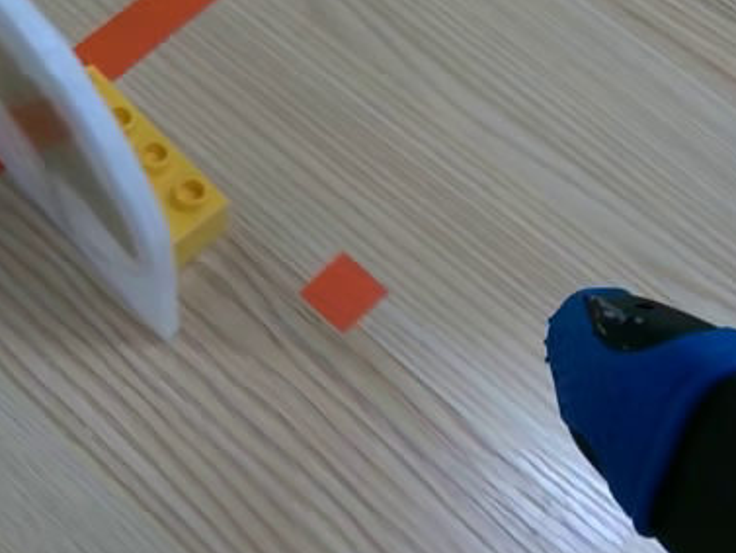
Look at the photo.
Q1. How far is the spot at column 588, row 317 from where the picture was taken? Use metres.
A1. ~0.103 m

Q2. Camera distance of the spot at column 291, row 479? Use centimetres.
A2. ~21.0 cm

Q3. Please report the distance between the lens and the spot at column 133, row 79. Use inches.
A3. ~9.9 in

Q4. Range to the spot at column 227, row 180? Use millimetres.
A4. ~241 mm

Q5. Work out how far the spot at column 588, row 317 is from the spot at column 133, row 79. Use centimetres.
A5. ~19.6 cm

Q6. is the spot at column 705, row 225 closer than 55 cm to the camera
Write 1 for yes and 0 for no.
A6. 1

